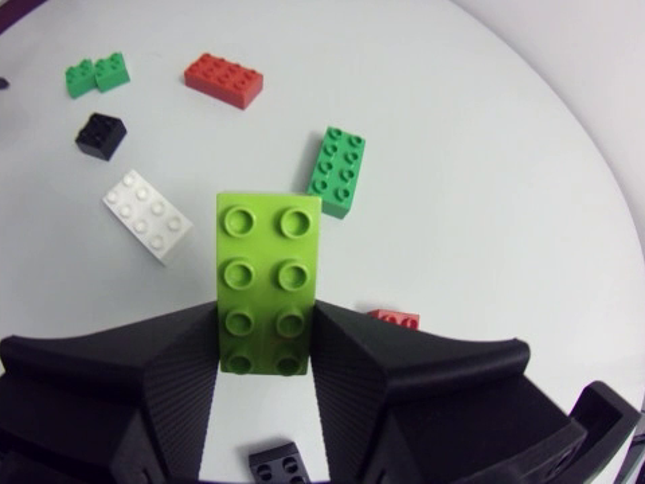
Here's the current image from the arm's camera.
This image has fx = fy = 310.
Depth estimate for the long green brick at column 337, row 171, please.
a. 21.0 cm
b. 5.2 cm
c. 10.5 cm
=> a
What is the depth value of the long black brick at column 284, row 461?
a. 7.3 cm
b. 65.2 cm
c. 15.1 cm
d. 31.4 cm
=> c
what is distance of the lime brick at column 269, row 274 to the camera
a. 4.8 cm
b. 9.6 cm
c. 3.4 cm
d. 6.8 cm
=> b
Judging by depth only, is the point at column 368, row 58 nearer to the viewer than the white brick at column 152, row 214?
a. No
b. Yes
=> a
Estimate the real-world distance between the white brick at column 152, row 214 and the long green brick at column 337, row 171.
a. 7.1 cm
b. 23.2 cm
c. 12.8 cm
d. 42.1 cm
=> c
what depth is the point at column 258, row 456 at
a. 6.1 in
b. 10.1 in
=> a
